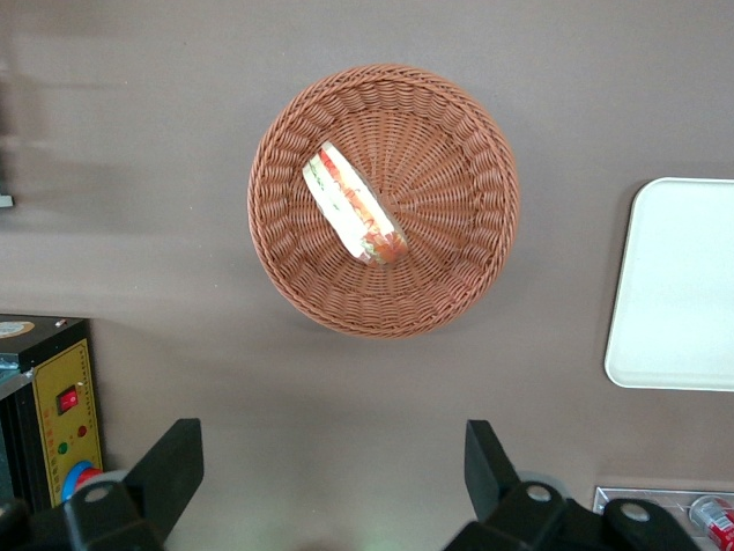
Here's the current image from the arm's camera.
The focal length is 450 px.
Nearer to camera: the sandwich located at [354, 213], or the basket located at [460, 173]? The closer one is the sandwich.
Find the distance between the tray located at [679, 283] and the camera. Roughly 0.548 m.
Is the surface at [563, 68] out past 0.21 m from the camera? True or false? true
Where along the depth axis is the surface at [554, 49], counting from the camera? It's 0.493 m away.
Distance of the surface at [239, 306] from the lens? Estimated at 0.575 m.
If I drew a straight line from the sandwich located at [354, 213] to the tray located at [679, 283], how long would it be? approx 0.420 m
